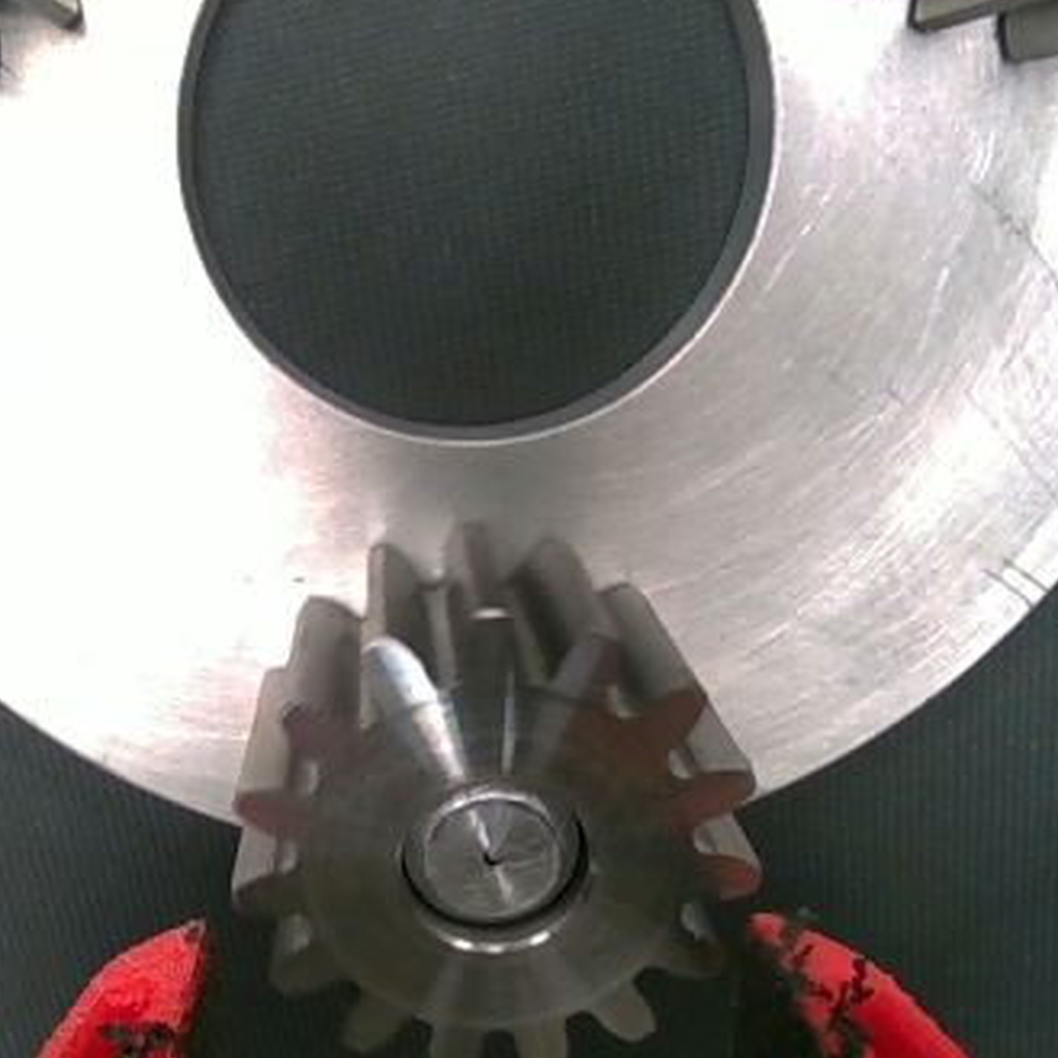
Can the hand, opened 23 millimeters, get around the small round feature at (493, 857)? Yes.
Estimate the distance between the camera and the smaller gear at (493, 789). 92 millimeters.
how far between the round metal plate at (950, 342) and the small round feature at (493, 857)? 62 millimeters.
